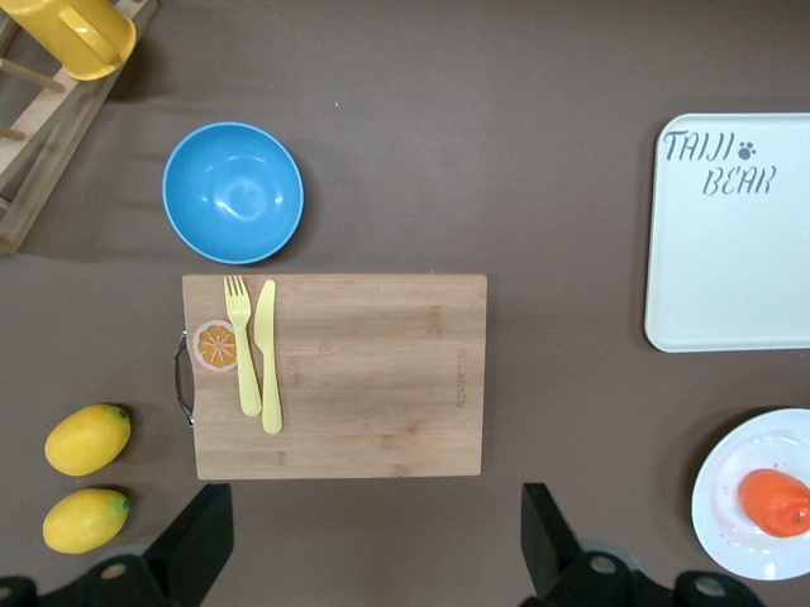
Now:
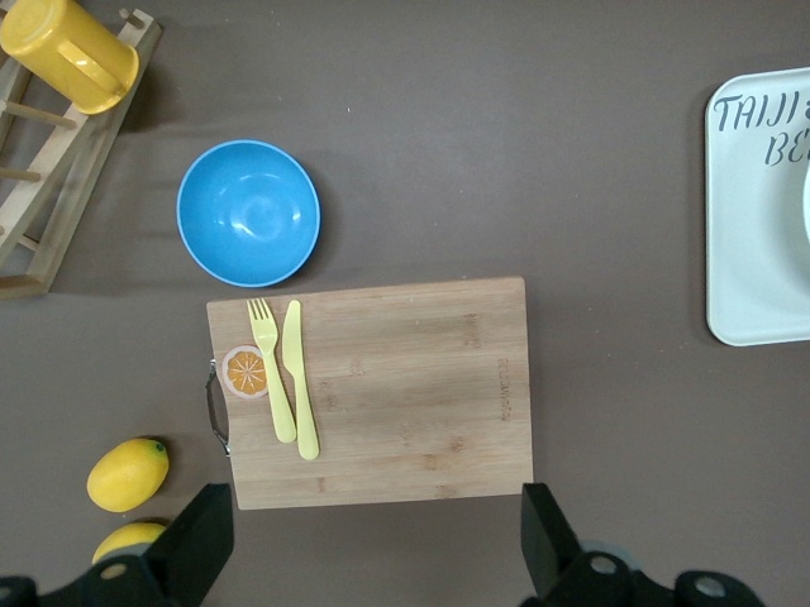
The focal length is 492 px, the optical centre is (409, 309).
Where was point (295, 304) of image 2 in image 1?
[270, 283]
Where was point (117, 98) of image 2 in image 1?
[111, 67]
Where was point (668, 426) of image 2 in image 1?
[604, 421]
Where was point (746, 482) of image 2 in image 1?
[666, 474]
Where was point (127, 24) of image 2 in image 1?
out of view
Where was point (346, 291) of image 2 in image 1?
[320, 275]
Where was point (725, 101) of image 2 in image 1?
[674, 134]
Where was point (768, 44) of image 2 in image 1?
[712, 89]
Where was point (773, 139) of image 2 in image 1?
[711, 172]
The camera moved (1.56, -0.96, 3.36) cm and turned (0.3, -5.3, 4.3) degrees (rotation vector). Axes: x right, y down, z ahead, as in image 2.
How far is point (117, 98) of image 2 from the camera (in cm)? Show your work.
Same point in image 1: (111, 67)
Lens distortion: small
Without the rotation = (111, 67) rotated by (-0.3, 5.3, -4.3) degrees = (155, 102)
Parallax in x = 155 − 117 = 38 px
Pixels from centre = 155 − 409 = -254 px
Depth = (focal length × move right − pixels from centre × move ahead) / parallax = (492 × 1.56 − (-254) × 3.36) / 38 = (767.52 − (-853.44)) / 38 = 1620.96 / 38 = 42.7 cm
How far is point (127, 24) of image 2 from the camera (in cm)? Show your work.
Same point in image 1: out of view, so can't triangulate
Estimated depth ≈ 45.8 cm
